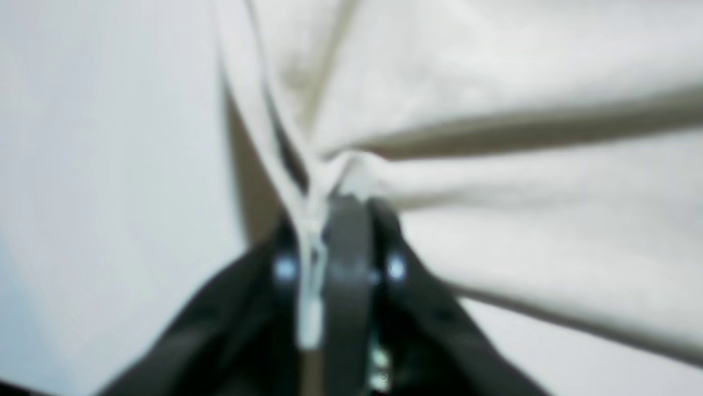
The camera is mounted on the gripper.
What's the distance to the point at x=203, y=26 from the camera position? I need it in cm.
11.3
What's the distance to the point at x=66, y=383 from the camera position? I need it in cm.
11.7
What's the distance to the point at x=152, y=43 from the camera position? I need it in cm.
11.4
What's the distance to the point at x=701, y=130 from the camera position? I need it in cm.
10.7
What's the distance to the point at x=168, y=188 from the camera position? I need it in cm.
11.4
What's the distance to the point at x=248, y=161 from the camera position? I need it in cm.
11.1
